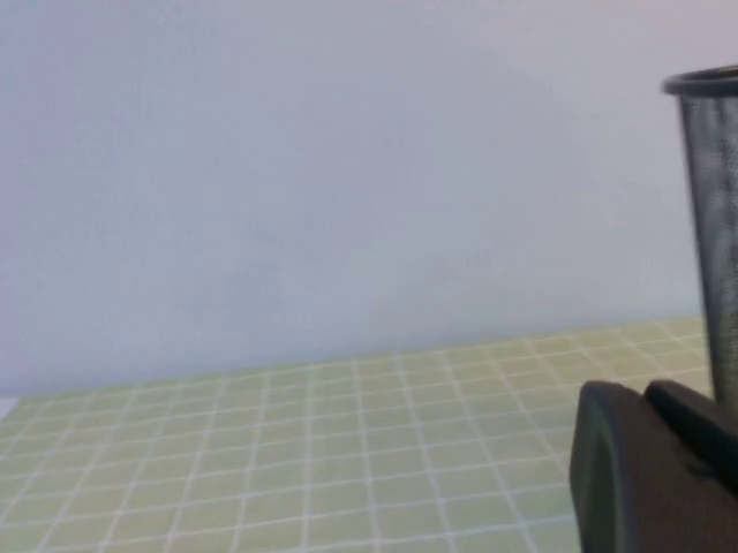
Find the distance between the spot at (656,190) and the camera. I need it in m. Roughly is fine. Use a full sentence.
Seen from the camera, the spot at (656,190) lies at a depth of 0.77 metres.
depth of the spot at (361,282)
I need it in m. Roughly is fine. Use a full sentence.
By my estimate, the spot at (361,282) is 0.80 metres from the camera.
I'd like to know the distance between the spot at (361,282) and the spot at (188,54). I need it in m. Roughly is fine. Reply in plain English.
Straight-line distance, the spot at (361,282) to the spot at (188,54): 0.30 metres.
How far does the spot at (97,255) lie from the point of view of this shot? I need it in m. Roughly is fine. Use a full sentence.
The range from the camera to the spot at (97,255) is 0.78 metres.
